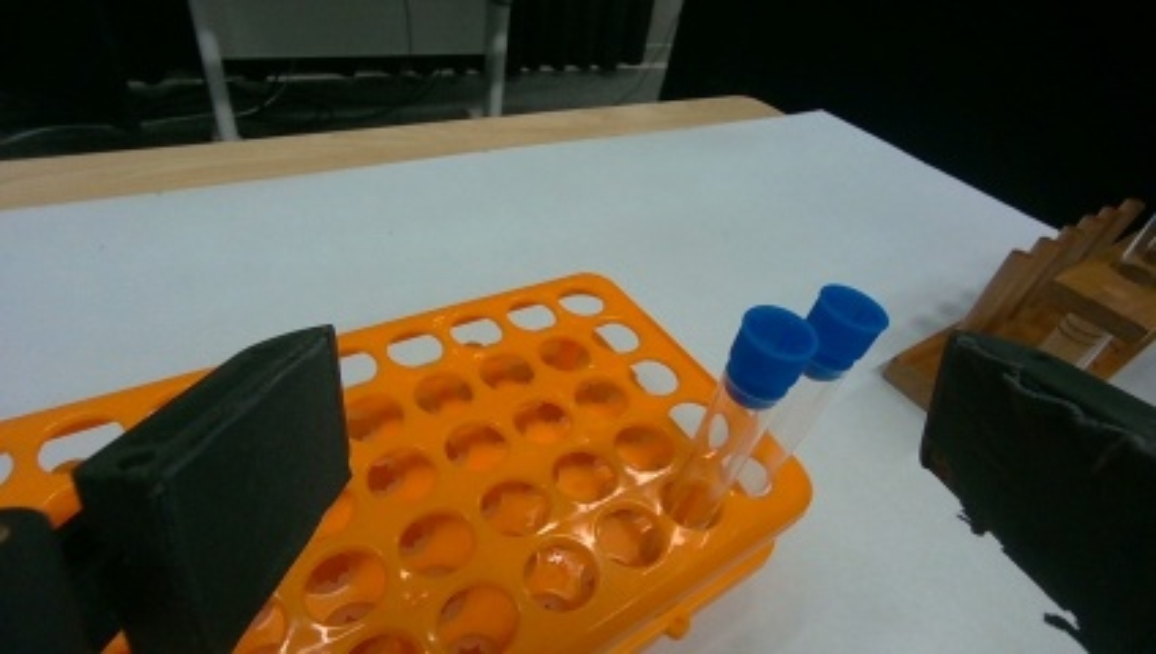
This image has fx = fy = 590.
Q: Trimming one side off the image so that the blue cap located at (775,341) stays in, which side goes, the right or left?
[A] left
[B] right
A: A
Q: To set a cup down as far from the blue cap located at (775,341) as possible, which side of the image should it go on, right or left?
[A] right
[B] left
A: B
